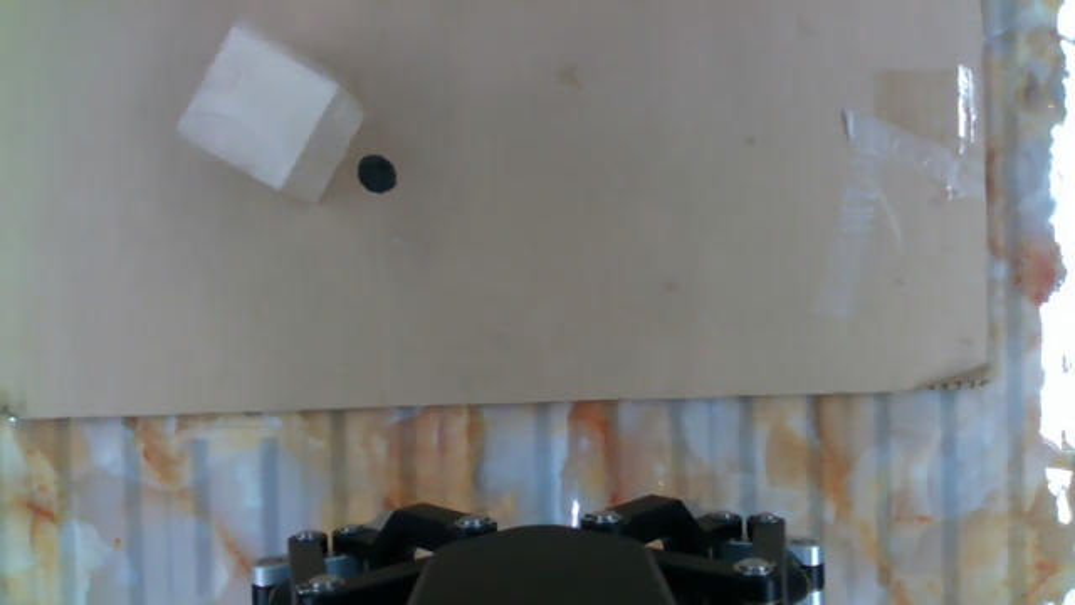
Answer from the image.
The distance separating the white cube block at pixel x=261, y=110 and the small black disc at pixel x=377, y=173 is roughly 7.5 centimetres.
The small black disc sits 43.7 centimetres from the camera.
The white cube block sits 43.6 centimetres from the camera.
